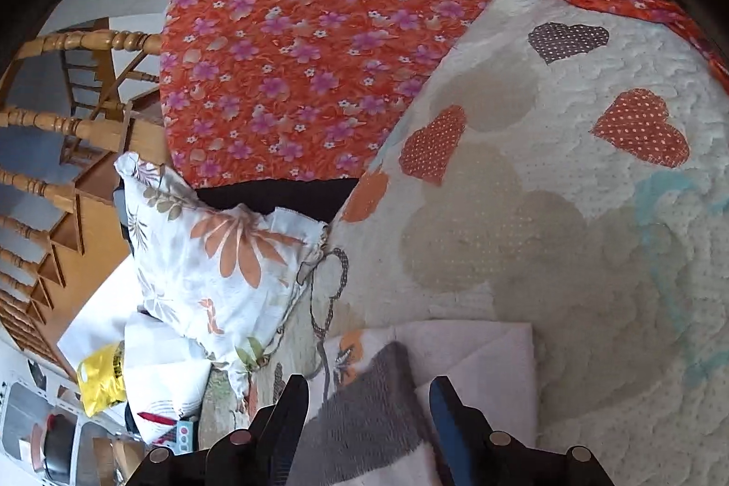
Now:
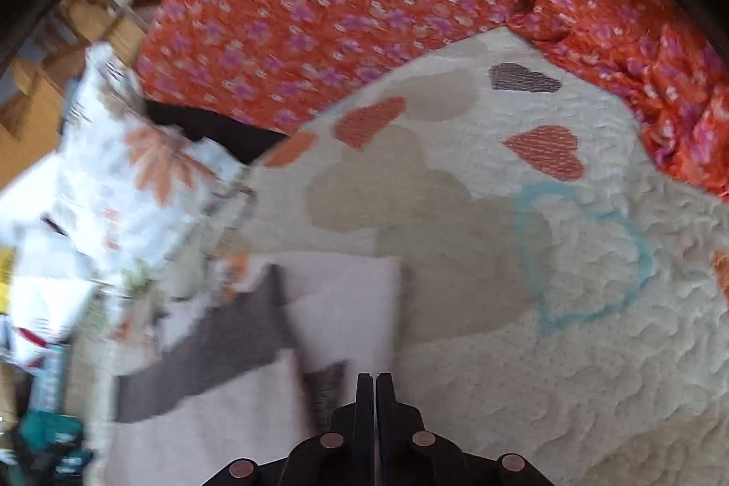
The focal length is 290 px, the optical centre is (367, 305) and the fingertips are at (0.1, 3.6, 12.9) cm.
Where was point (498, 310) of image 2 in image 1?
[644, 366]
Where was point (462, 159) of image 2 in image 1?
[559, 169]
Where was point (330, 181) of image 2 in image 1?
[421, 229]
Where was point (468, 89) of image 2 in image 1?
[521, 72]
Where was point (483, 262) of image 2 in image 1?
[620, 305]
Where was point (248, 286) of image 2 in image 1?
[370, 366]
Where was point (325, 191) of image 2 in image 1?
[421, 242]
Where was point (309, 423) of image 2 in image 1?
out of view
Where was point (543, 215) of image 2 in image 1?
[668, 223]
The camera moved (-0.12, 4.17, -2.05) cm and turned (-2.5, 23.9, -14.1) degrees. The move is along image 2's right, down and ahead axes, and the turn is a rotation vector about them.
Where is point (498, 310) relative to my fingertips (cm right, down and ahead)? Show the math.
Match in image 1: (644, 366)
Lens distortion: too large to triangulate
Depth ≈ 13.7 cm
Right of the camera ≈ 6.7 cm
Down from the camera ≈ 0.3 cm
Offset = (right, down, depth) − fingertips = (6.7, 0.3, 13.7) − (0.1, 3.6, 12.9) = (6.6, -3.3, 0.8) cm
Would the fingertips close on that exact spot? no
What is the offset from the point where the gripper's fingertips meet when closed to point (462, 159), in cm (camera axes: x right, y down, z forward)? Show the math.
Match in image 1: (559, 169)
Lens distortion: too large to triangulate
Depth ≈ 18.0 cm
Right of the camera ≈ 6.8 cm
Down from the camera ≈ -10.4 cm
Offset = (right, down, depth) − fingertips = (6.8, -10.4, 18.0) − (0.1, 3.6, 12.9) = (6.7, -14.0, 5.1) cm
Would the fingertips close on that exact spot? no
